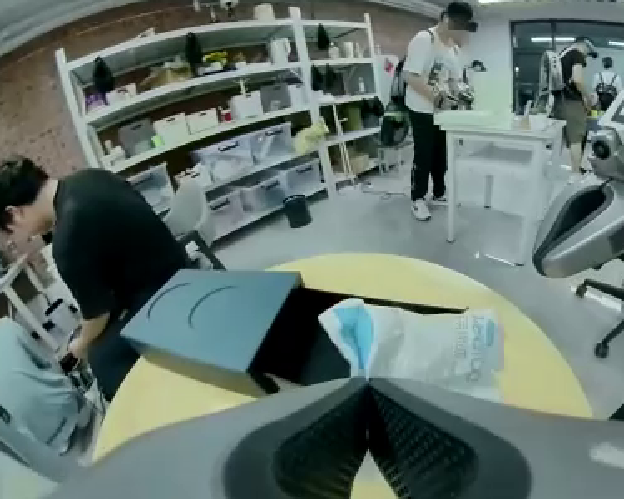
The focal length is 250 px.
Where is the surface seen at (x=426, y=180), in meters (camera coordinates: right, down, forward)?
(0.946, -0.594, 1.921)

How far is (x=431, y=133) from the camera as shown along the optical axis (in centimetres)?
168.9

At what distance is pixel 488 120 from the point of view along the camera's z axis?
3.361ft

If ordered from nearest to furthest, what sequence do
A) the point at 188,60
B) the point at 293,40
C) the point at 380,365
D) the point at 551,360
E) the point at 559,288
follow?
the point at 380,365
the point at 551,360
the point at 559,288
the point at 188,60
the point at 293,40

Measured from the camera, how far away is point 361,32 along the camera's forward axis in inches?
97.17

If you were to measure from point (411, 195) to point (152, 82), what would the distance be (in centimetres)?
240.1

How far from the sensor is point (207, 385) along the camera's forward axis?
0.295m

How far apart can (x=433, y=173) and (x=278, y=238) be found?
1.466 m

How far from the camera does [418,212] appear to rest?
195.4 centimetres

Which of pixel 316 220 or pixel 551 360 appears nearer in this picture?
pixel 551 360

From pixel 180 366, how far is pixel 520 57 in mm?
6414

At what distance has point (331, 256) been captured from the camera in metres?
0.468

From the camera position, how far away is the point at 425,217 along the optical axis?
6.267 feet

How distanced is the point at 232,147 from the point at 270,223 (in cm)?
83.0

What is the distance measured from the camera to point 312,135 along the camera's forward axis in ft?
7.875

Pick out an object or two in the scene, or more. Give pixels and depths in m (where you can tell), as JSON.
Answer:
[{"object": "table", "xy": [167, 400], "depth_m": 0.286}, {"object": "packet", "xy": [433, 345]}, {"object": "box", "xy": [300, 345], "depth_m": 0.308}]

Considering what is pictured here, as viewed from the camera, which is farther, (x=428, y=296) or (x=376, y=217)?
(x=376, y=217)

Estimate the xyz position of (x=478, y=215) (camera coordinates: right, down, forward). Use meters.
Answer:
(1.358, -0.297, 1.774)
